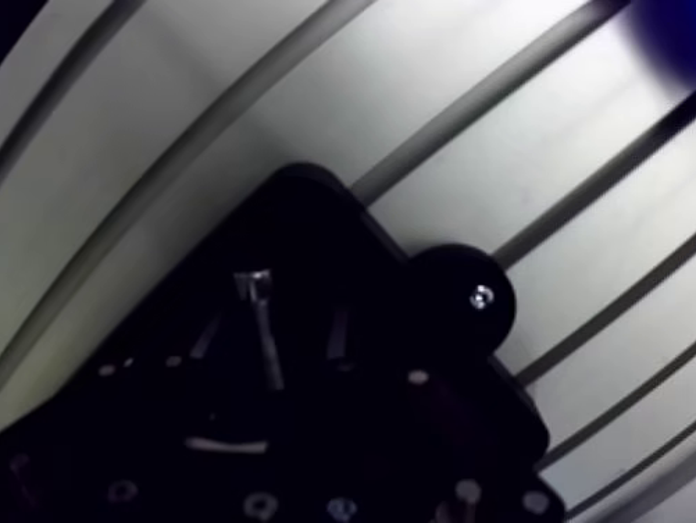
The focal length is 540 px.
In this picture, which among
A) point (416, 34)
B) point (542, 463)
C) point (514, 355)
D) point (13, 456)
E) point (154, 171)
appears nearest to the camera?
point (13, 456)

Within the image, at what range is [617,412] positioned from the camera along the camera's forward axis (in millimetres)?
215

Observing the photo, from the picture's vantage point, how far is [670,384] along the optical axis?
0.683 feet

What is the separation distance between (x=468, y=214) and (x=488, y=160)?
0.064ft

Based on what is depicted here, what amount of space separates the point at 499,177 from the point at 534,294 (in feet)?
0.155

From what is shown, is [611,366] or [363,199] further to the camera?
[611,366]

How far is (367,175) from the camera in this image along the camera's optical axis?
0.174 m

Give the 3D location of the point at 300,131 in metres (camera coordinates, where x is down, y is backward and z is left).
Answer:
(-0.041, -0.164, 0.015)

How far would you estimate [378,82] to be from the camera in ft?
0.519

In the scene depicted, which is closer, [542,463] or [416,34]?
[416,34]

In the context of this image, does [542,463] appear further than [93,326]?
Yes

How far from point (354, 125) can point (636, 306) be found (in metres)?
0.132

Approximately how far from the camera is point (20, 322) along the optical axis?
18.8 centimetres

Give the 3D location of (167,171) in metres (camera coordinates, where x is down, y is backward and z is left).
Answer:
(-0.031, -0.173, 0.062)

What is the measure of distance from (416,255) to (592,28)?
0.100 meters

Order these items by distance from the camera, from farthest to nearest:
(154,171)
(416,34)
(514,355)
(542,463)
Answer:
1. (542,463)
2. (514,355)
3. (154,171)
4. (416,34)

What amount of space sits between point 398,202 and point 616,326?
10.4cm

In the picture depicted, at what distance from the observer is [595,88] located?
0.158m

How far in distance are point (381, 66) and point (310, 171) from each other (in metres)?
0.039

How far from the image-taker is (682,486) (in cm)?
22.4

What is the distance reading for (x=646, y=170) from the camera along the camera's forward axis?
0.169 meters

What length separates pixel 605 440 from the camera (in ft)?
0.720

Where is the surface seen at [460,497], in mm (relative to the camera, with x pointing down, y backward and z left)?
(44, -92, -21)
